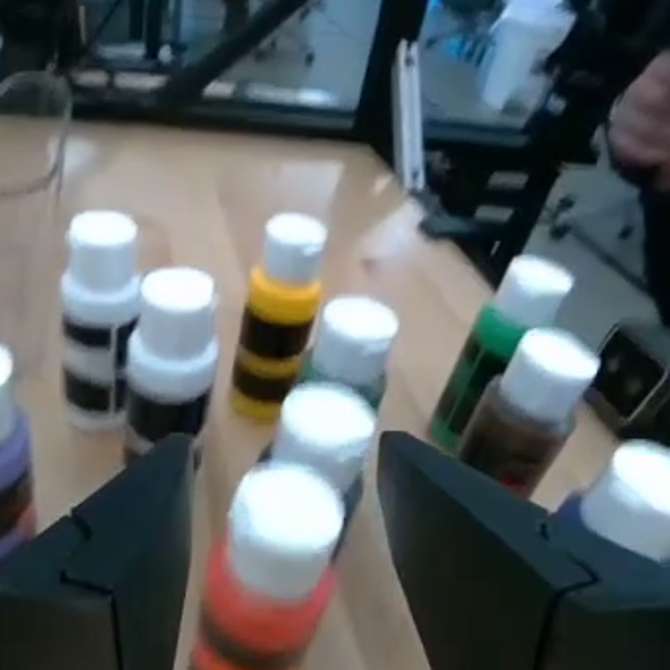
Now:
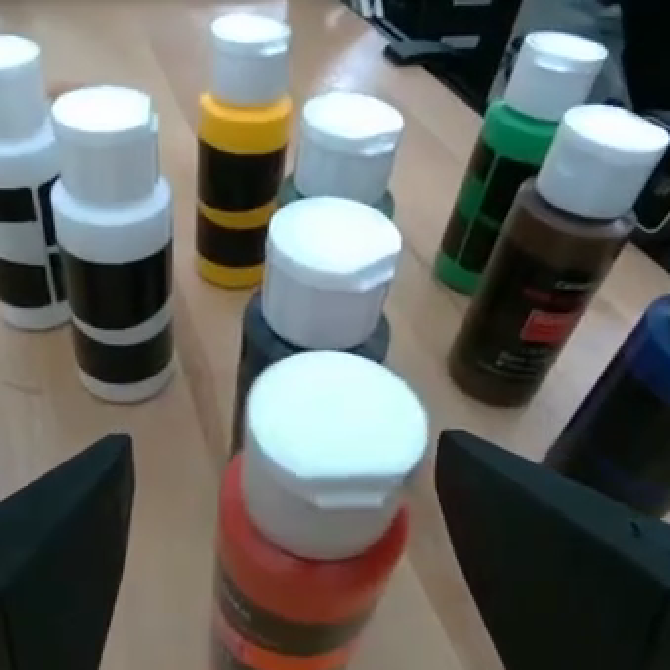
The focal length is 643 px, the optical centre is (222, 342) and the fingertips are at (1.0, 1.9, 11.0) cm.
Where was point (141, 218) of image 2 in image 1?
[192, 369]
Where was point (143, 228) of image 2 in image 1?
[192, 377]
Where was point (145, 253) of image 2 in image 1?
[191, 396]
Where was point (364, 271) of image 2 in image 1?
[341, 448]
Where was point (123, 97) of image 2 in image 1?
[195, 280]
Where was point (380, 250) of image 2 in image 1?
[354, 433]
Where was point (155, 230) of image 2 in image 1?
[201, 379]
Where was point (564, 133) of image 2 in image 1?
[520, 352]
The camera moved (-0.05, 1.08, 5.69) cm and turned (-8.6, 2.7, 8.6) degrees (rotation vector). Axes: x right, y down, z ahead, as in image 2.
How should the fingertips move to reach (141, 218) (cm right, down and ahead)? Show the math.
Same point in image 1: (192, 369)
Lens distortion: small
With the camera's turn undone = (192, 369) rotated by (8.6, -2.7, -8.6) degrees = (159, 279)
Disparity in y = 279 - 218 = 61 px
Pixels from centre = 279 - 342 = -63 px
Depth = (focal length × move down - pixels from centre × move ahead) / disparity = (643 × 1.08 - (-63) × 5.69) / 61 = (694.44 - (-358.47)) / 61 = 1052.91 / 61 = 17.3 cm
Right of the camera = (x - centre x) × depth / focal length = (141 - 222) × 17.3 / 643 = -2.2 cm
Down from the camera = (y - centre y) × depth / focal length = (218 - 342) × 17.3 / 643 = -3.3 cm
From the fingertips = (right, down, depth) - fingertips = (-2.2, -3.3, 17.3) - (1.0, 1.9, 11.0) = (-3.2, -5.2, 6.3) cm
Would closing now pinch that exact spot? no
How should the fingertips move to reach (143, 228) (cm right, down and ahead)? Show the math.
Same point in image 1: (192, 377)
Lens distortion: small
With the camera's turn undone = (192, 377) rotated by (8.6, -2.7, -8.6) degrees = (160, 287)
Disparity in y = 287 - 228 = 59 px
Pixels from centre = 287 - 342 = -55 px
Depth = (focal length × move down - pixels from centre × move ahead) / disparity = (643 × 1.08 - (-55) × 5.69) / 59 = (694.44 - (-312.95)) / 59 = 1007.39 / 59 = 17.1 cm
Right of the camera = (x - centre x) × depth / focal length = (143 - 222) × 17.1 / 643 = -2.1 cm
Down from the camera = (y - centre y) × depth / focal length = (228 - 342) × 17.1 / 643 = -3.0 cm
From the fingertips = (right, down, depth) - fingertips = (-2.1, -3.0, 17.1) - (1.0, 1.9, 11.0) = (-3.1, -4.9, 6.1) cm
Would closing now pinch that exact spot? no
